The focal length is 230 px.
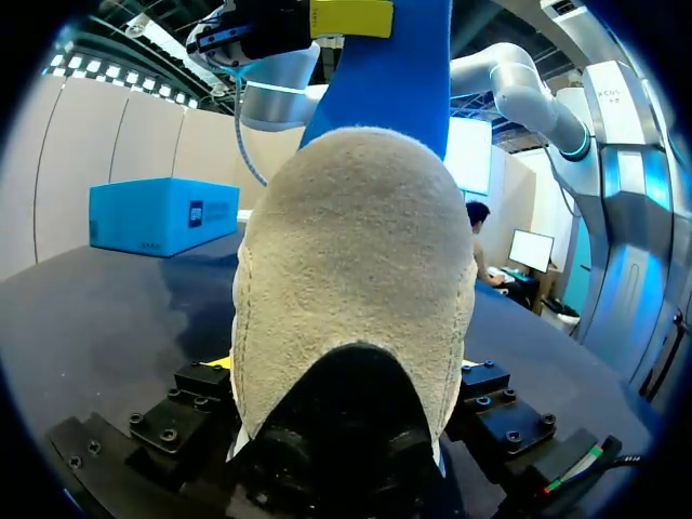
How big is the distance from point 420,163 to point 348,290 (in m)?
0.043

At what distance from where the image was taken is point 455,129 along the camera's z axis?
1.482m

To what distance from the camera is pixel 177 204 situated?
32.0 cm

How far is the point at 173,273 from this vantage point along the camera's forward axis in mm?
262

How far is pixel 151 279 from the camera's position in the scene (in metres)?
0.224

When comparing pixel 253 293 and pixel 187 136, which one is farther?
pixel 187 136

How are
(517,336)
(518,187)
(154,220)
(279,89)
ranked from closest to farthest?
(517,336) < (279,89) < (154,220) < (518,187)

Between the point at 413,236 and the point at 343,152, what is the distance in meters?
0.031

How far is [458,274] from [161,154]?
2.555 m

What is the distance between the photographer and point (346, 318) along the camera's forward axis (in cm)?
6.1

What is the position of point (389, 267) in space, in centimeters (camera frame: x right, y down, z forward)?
(1.3, 0.1, 6.2)

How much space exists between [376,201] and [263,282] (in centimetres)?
4.0

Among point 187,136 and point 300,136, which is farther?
point 300,136

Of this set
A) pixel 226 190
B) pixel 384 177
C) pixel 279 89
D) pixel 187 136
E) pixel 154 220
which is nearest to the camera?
pixel 384 177

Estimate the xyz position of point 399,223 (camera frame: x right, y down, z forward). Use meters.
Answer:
(0.015, -0.012, 0.062)

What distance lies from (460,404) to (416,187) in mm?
79

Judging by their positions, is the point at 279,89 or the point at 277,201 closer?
the point at 277,201

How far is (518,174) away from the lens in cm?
197.4

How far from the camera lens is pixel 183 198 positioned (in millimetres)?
333

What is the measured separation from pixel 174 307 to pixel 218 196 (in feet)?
1.323

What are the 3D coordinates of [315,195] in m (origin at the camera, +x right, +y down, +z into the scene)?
(-0.008, -0.020, 0.063)

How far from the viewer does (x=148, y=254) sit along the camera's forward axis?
30.4 centimetres

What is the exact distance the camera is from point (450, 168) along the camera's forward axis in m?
1.581
